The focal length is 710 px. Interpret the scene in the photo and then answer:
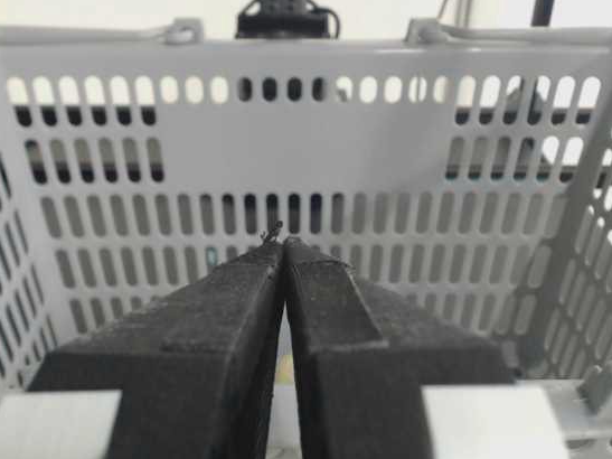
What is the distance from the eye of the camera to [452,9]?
1154mm

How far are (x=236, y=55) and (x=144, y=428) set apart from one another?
1.156 feet

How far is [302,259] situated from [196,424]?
0.230 feet

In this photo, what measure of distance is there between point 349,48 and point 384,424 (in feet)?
1.162

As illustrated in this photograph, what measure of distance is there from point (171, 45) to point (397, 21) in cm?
80.6

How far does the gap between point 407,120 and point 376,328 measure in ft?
1.205

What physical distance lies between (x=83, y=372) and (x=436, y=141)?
1.304 feet

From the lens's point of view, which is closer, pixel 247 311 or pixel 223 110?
pixel 247 311

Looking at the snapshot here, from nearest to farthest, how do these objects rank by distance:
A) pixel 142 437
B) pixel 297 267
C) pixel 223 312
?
pixel 142 437 → pixel 223 312 → pixel 297 267

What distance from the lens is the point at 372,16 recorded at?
112.9 centimetres

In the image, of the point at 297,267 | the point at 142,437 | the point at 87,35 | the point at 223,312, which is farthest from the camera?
the point at 87,35

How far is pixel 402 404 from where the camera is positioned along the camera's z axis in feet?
0.239

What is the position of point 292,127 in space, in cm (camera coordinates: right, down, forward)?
(-0.8, -6.3, 43.9)

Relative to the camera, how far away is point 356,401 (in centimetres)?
7.4

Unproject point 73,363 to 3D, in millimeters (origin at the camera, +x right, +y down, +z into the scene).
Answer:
(-26, 15, 78)

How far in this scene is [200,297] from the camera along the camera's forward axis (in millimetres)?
112

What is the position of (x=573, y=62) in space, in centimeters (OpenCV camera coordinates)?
(15.5, -9.7, 41.2)

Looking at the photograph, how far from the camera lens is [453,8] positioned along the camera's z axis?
1154mm

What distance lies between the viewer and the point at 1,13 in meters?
1.109

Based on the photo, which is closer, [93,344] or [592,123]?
[93,344]

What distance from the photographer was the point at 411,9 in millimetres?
1130

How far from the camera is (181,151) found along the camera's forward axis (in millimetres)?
443

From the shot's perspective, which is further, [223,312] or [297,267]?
[297,267]
